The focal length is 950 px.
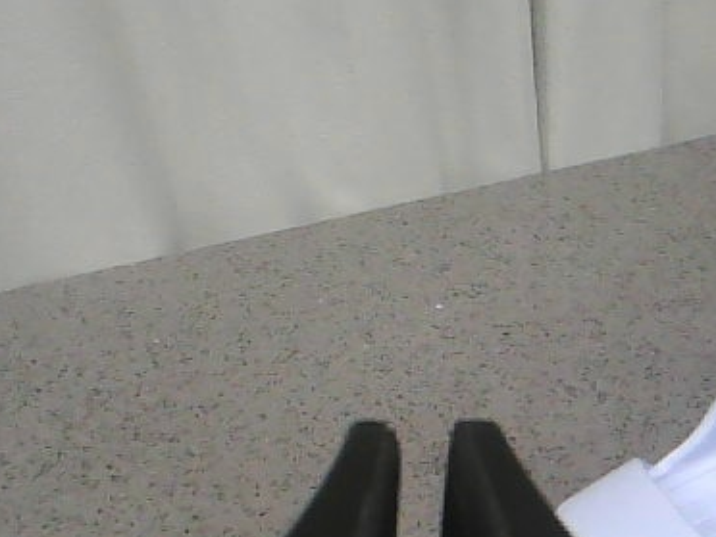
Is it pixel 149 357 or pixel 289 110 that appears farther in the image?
pixel 289 110

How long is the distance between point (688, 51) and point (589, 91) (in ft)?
0.251

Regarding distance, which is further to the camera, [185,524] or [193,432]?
[193,432]

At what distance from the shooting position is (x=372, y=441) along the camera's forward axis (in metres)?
0.106

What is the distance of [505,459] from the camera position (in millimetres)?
102

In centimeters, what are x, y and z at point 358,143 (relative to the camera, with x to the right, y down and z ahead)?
(0.1, -8.0, 60.1)

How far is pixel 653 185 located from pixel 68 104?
1.198 feet

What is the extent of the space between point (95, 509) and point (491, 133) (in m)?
0.338

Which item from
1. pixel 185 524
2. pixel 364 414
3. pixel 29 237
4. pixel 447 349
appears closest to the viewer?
pixel 185 524

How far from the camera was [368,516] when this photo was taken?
89 mm

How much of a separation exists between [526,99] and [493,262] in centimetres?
12.4

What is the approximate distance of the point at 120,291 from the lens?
22.55 inches

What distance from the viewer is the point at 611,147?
64.8 centimetres

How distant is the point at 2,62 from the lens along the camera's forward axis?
1.707ft

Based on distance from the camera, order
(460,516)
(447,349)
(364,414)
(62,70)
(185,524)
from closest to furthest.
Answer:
(460,516), (185,524), (364,414), (447,349), (62,70)

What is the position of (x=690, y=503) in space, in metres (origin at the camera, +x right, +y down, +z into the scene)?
(0.122, 0.086, 0.346)

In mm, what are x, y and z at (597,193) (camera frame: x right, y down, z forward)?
(157, -49, 611)

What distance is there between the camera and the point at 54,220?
575 millimetres

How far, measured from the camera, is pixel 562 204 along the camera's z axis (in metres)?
0.604

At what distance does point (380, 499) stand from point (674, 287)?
1.510 feet

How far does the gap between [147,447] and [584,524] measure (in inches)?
8.72

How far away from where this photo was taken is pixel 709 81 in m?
0.646

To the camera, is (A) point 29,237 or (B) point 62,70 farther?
(A) point 29,237
